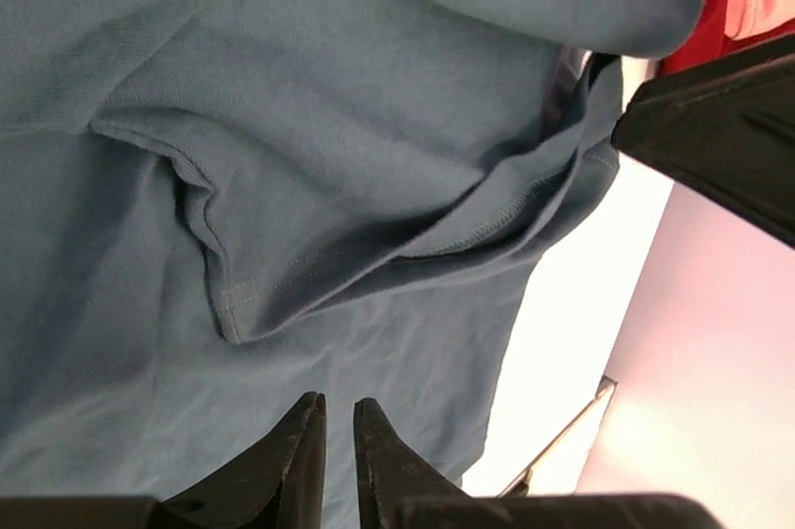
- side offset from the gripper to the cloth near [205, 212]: Left 3.6 cm
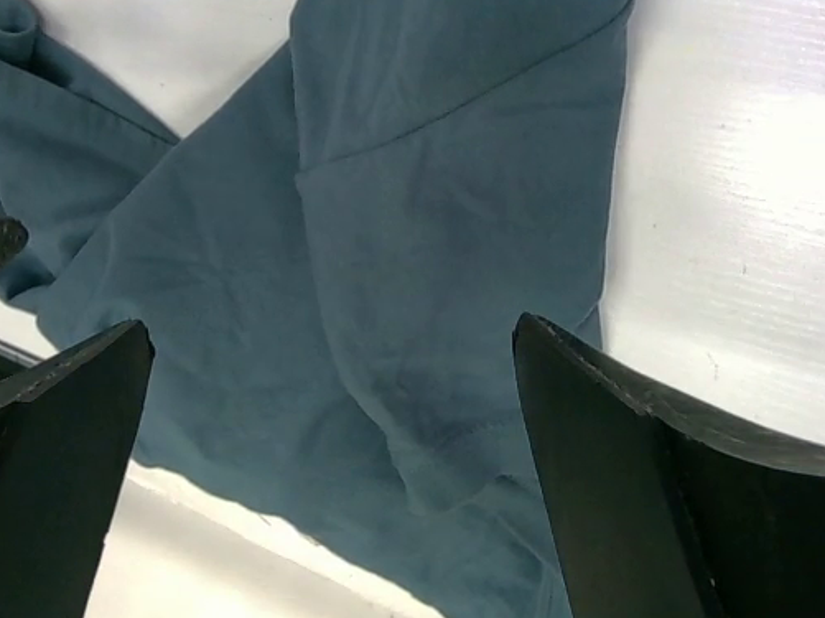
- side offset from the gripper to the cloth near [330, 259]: Left 0.4 cm
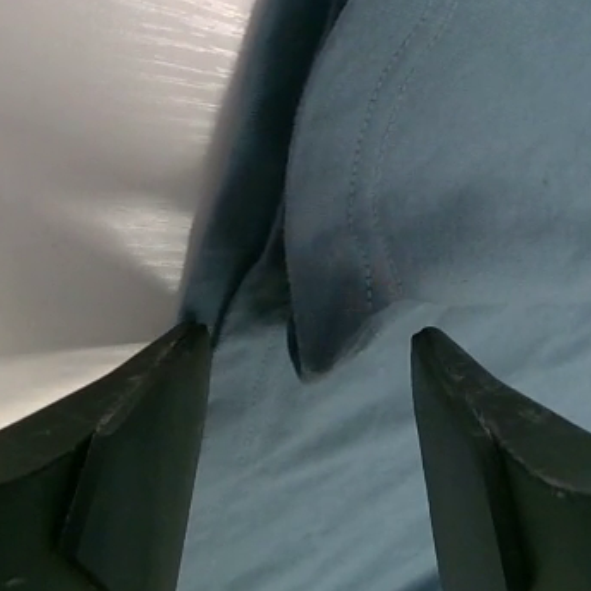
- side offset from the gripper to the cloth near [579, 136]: Right 7.1 cm
